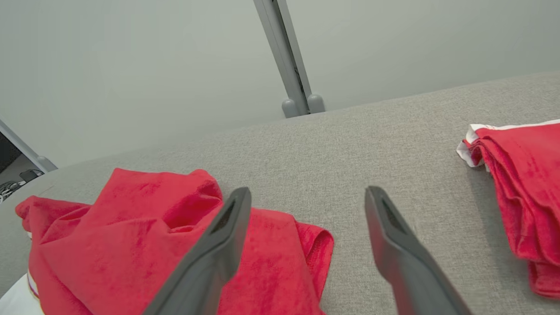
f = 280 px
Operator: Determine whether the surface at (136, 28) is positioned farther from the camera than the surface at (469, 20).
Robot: Yep
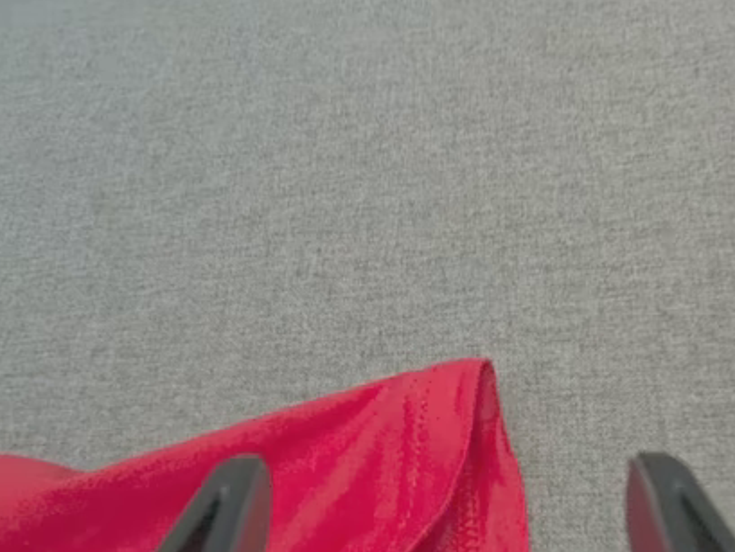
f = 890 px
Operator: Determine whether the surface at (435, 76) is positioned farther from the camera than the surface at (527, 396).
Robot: Yep
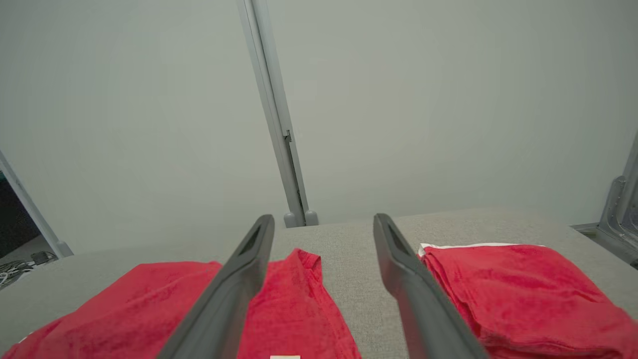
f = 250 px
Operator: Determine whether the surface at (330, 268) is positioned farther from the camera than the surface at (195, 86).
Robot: Nope
